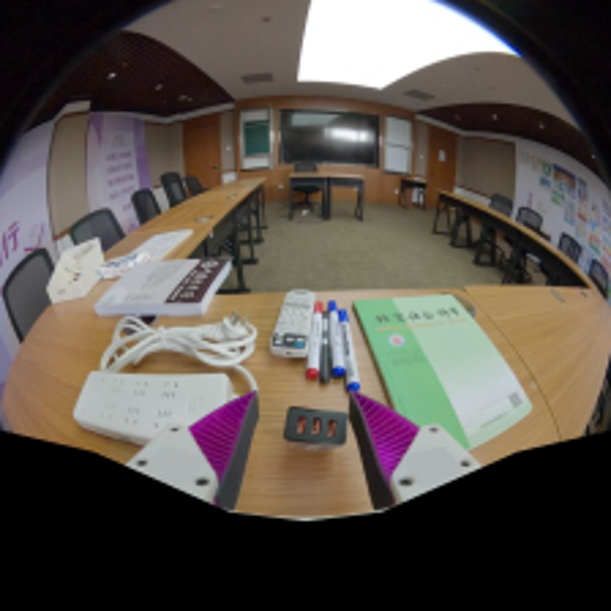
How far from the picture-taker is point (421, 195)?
511.8cm

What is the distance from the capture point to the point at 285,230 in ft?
10.490

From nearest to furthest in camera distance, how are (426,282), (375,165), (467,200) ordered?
(426,282) → (467,200) → (375,165)

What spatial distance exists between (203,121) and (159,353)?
6.116 metres

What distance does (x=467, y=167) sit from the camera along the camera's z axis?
443.8 centimetres

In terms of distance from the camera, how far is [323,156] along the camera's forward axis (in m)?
4.608

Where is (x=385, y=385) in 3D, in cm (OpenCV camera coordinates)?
(9.2, 9.4, 25.3)

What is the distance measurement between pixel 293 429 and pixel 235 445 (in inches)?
2.94

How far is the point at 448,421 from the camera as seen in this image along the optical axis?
20.0 centimetres

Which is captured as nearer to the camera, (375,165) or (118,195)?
(118,195)

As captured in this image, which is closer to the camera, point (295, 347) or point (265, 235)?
point (295, 347)

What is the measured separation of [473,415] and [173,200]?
2762mm

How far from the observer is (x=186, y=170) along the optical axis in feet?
15.060

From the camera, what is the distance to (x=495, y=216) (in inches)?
77.96

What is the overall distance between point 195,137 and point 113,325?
5.976m

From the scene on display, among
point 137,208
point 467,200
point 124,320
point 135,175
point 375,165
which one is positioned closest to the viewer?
point 124,320

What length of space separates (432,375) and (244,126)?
19.023 ft

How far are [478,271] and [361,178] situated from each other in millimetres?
2208

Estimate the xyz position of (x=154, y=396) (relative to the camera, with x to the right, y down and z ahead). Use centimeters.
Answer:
(-16.2, 9.8, 20.2)

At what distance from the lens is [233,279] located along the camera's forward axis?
6.628ft

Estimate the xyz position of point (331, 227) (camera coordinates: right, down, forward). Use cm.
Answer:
(36.7, -110.4, 330.7)

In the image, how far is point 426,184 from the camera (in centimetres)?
484.2

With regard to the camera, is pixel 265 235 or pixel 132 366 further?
pixel 265 235
